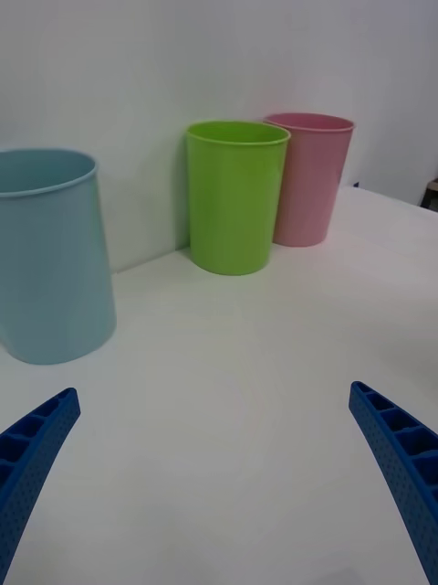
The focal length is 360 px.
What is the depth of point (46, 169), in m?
0.449
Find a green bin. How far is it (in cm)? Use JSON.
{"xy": [234, 184], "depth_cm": 53.2}
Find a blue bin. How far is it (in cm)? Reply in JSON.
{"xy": [55, 277], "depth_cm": 38.5}
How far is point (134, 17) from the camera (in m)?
0.454
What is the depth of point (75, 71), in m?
0.442
